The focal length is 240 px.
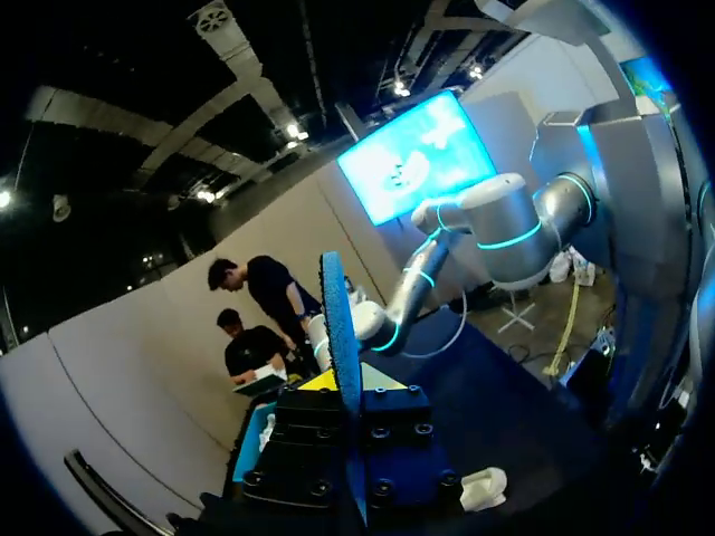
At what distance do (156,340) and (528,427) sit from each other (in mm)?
2595

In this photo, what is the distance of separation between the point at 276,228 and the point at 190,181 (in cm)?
425.4

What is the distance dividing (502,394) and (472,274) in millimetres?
1946

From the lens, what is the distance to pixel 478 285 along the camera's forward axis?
2.271 metres

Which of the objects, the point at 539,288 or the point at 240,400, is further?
the point at 240,400

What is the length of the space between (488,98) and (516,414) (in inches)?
103.17

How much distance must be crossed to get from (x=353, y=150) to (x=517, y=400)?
1794mm

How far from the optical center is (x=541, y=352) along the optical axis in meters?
1.208

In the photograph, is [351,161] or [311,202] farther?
[311,202]

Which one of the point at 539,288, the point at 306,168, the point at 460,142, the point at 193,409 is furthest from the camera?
the point at 306,168

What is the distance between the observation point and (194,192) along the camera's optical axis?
4.980 m

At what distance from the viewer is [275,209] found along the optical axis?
2306 mm

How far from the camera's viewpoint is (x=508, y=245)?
0.955 feet

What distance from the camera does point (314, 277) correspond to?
2.432 m

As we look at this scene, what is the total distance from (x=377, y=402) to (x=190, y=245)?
6938 mm

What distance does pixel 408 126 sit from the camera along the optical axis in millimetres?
1337

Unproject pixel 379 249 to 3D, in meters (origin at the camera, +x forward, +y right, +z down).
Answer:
(2.223, 0.226, -0.227)

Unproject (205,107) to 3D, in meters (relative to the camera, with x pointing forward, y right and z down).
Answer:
(2.718, -2.623, -2.894)

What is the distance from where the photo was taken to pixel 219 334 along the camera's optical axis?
2.304m

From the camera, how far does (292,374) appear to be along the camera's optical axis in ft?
5.376

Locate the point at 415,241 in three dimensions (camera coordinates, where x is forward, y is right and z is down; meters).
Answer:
(2.138, 0.554, -0.296)

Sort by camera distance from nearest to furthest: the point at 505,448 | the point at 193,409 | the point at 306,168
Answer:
1. the point at 505,448
2. the point at 193,409
3. the point at 306,168
